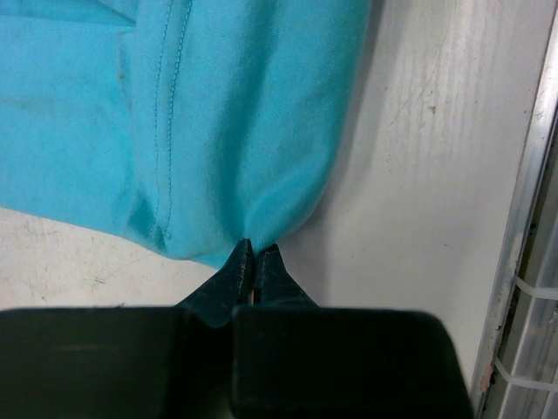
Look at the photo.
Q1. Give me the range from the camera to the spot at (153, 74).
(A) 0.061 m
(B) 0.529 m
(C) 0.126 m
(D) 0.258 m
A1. C

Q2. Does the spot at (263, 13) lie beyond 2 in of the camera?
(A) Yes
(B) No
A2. A

